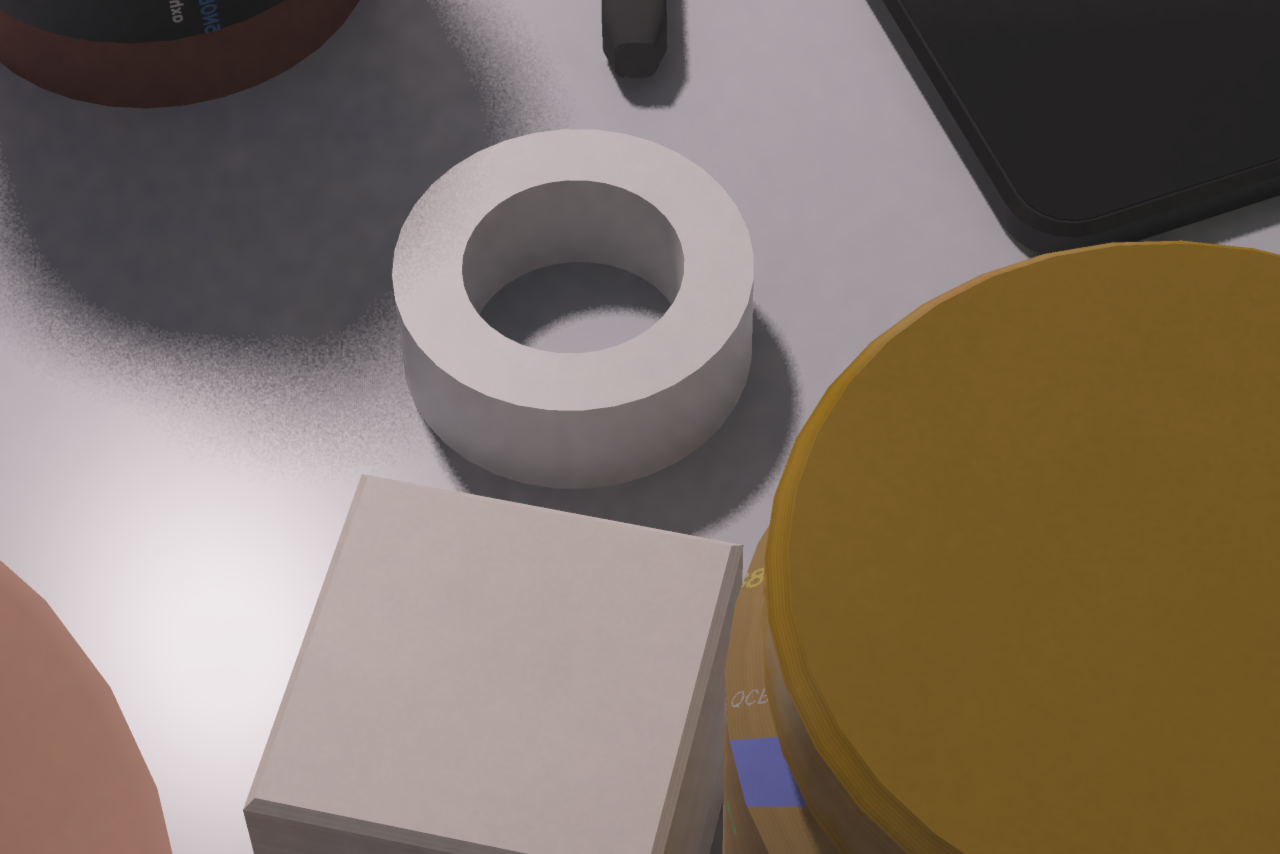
The roll of tape is at a depth of forty-five centimetres.
A gripper closing on the roll of tape needs an opening of about five centimetres.
